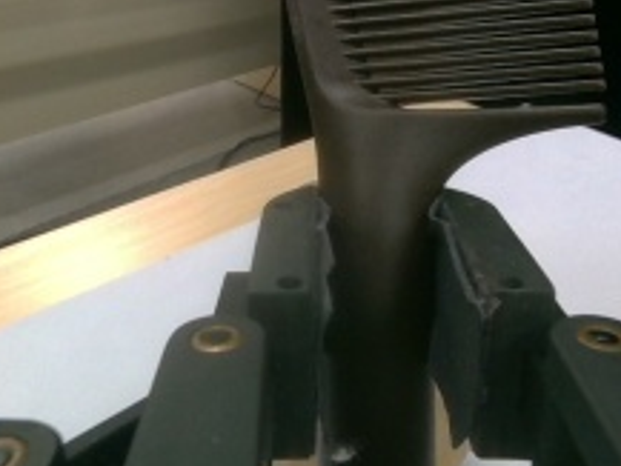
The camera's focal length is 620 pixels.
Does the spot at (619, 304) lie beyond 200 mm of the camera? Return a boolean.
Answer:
True
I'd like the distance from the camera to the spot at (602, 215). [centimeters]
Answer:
44.3 cm
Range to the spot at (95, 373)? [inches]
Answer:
12.0 in
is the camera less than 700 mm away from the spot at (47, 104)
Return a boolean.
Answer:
False
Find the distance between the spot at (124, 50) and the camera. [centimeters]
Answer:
150.2 cm
